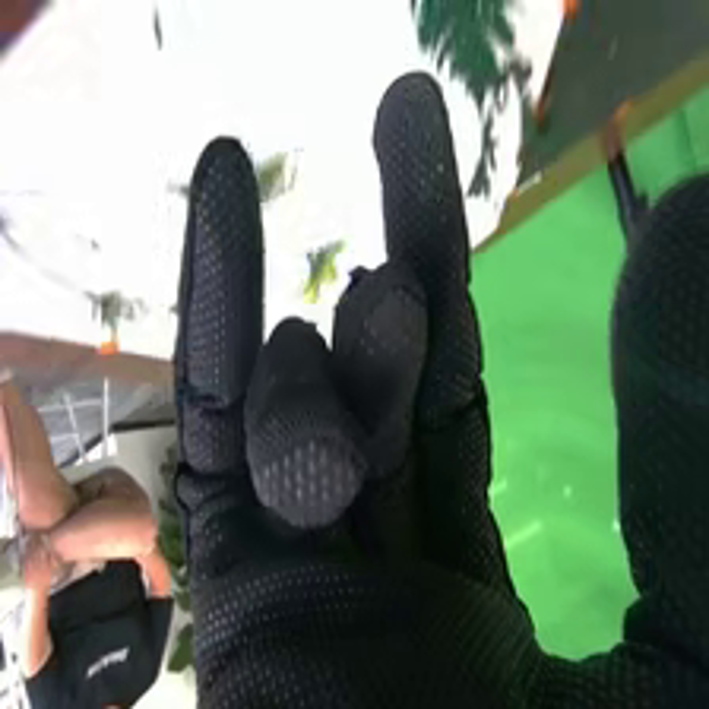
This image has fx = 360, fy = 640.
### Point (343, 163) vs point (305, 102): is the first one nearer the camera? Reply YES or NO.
NO

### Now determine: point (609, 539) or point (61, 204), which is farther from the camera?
point (609, 539)

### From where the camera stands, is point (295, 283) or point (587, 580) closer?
point (295, 283)

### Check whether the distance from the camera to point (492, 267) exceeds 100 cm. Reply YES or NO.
YES

